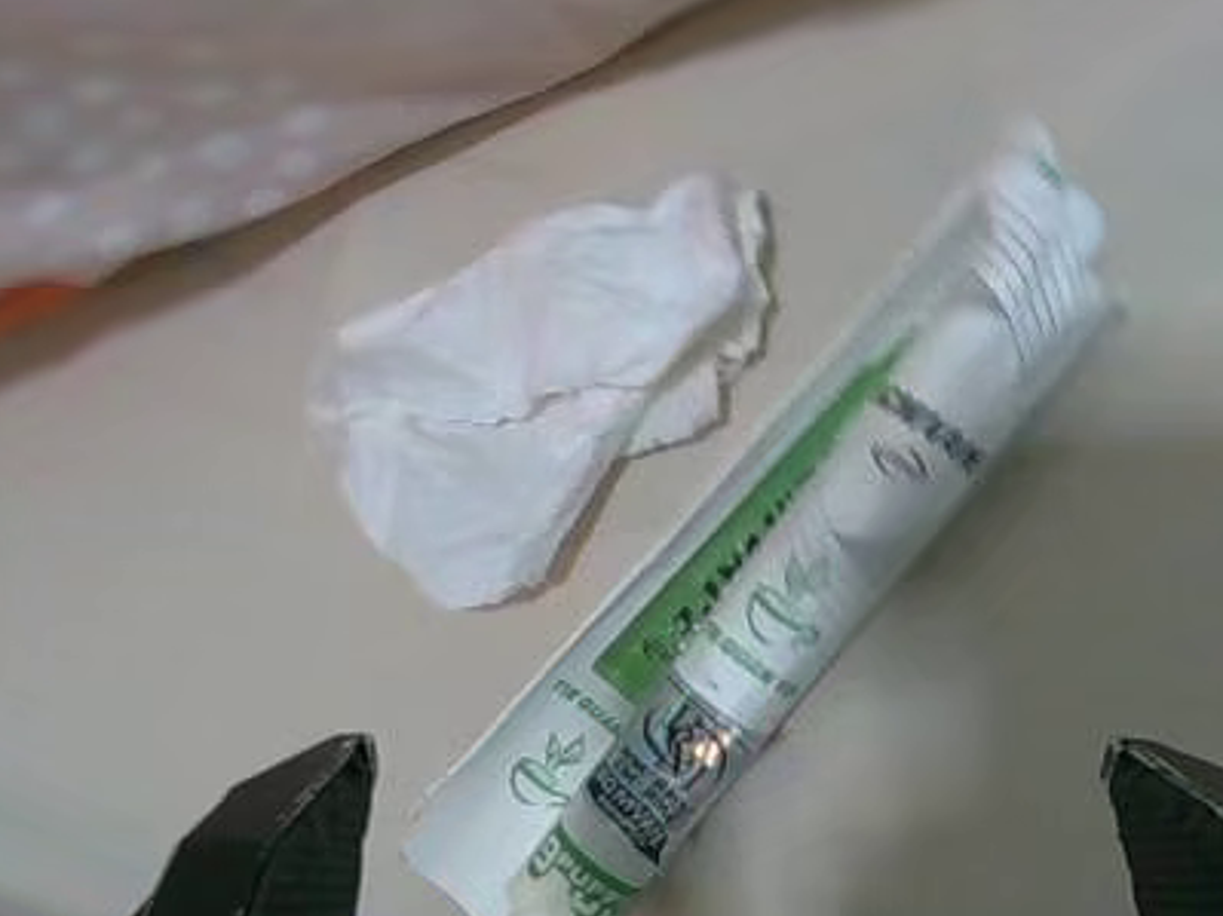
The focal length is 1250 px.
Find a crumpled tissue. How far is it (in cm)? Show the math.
Pixel: (534, 387)
Edge pixels: (352, 507), (767, 276)
Apparent size = sqrt((767 - 352)^2 + (507 - 276)^2) = 475 px
Real size ≈ 8.1 cm
Distance = focal length * real size / apparent size = 1250 * 8.1 / 475 = 21.3 cm
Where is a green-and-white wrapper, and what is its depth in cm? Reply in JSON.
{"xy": [783, 559], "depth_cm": 16.9}
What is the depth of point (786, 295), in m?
0.205
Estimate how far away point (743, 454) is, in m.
0.177
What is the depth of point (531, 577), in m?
0.206
